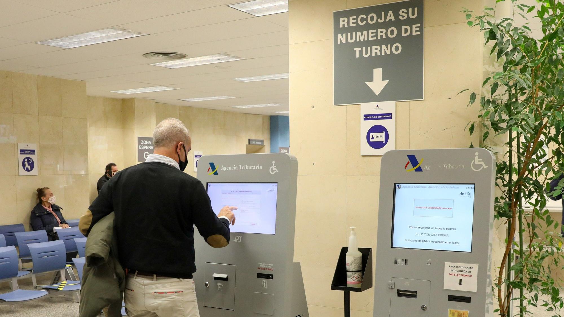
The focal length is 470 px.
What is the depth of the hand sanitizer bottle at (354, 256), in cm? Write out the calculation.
Edges: (354, 226), (354, 287)
Real span ≈ 36.8 cm
Span in pixels = 287 − 226 = 61 px
Distance from the camera = focal length × real span ÷ span in pixels = 470 × 36.8 ÷ 61 = 283.5 cm
